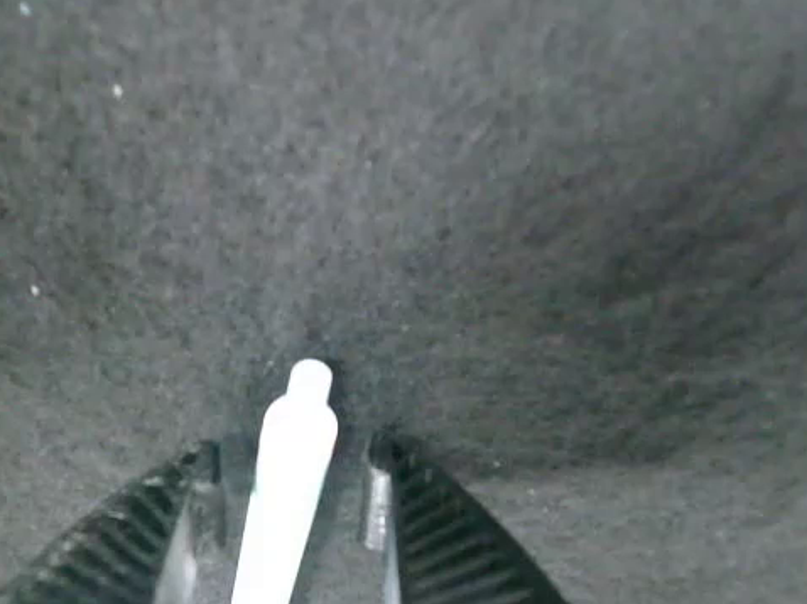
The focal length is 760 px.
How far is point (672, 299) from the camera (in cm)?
9.8
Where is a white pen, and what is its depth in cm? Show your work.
Position in the image: (274, 542)
Opposite edges: (238, 553), (298, 569)
Size in pixels = √((298 − 238)² + (569 − 553)²) = 62 px
Actual size ≈ 1.1 cm
Depth = focal length × actual size ÷ size in pixels = 760 × 1.1 ÷ 62 = 13.5 cm
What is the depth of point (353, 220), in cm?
9.6
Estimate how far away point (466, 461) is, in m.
0.121
